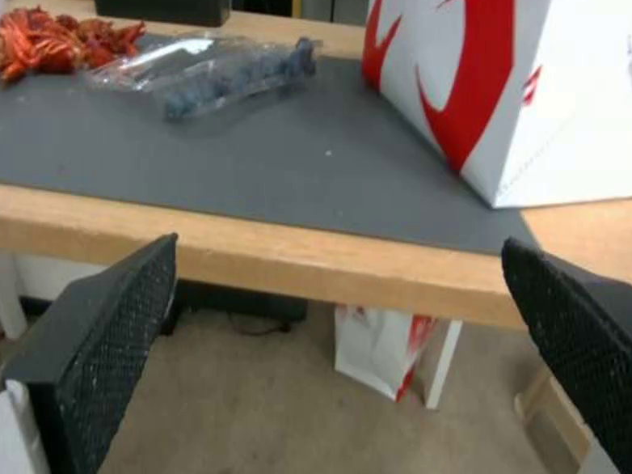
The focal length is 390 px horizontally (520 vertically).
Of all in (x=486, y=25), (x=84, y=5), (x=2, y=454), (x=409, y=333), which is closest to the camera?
(x=2, y=454)

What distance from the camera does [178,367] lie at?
1.19 metres

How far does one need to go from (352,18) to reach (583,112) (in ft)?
8.06

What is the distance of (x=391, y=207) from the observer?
12.29 inches

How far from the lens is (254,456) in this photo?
104.7 cm

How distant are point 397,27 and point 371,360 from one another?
87.3cm

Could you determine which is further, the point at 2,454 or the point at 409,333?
the point at 409,333

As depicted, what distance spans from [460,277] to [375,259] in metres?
0.06

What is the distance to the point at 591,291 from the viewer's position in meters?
0.09

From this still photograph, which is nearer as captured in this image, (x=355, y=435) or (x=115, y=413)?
(x=115, y=413)

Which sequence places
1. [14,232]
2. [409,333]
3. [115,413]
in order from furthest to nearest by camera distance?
[409,333] > [14,232] > [115,413]

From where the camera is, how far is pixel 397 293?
0.864ft

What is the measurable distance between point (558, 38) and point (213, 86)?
0.30 metres

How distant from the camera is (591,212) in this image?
13.53 inches

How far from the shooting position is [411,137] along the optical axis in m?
0.41

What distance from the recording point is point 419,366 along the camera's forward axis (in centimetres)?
121.4

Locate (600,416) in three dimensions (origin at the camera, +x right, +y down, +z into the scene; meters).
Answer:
(0.061, 0.029, 0.085)

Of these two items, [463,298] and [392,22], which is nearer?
[463,298]

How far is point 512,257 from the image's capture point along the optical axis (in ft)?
0.38

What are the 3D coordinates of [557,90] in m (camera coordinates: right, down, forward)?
(0.180, -0.082, 0.293)

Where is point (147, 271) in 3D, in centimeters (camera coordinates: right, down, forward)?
(-4.6, 0.7, 10.6)

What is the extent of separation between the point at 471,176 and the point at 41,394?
0.33 m

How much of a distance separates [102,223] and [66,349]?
8.38 inches
